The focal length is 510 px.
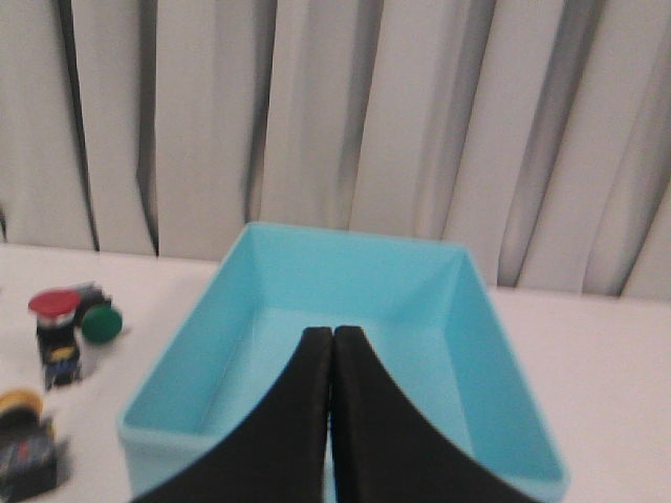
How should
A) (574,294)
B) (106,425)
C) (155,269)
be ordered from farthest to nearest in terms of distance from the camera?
1. (574,294)
2. (155,269)
3. (106,425)

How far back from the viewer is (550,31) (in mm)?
553

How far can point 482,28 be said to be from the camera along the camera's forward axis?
578mm

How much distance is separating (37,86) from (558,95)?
0.599 metres

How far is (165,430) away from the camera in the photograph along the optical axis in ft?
1.096

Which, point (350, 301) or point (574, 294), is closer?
point (350, 301)

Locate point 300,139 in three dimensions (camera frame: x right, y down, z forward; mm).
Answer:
(-38, -118, 612)

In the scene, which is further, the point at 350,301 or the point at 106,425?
the point at 350,301

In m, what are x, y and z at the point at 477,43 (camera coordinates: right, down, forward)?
(0.163, -0.221, 0.585)

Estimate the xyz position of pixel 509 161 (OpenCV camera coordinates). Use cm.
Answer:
(21.0, -9.2, 61.5)

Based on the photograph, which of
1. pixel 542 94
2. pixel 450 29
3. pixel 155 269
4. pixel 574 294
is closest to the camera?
pixel 450 29

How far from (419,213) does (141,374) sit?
381 mm

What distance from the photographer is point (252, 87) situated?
0.597 metres

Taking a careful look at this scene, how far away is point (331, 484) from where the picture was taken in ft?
0.935

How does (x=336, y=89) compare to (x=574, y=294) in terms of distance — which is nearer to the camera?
(x=336, y=89)

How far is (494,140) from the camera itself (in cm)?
60.7

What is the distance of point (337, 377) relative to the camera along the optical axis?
9.2 cm

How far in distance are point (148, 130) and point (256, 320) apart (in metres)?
0.267

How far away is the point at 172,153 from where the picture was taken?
621mm

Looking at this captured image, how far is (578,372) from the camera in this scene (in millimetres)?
548

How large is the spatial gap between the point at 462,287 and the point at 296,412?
47.2cm

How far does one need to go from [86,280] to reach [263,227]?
24.2 cm

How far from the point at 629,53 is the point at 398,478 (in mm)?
631
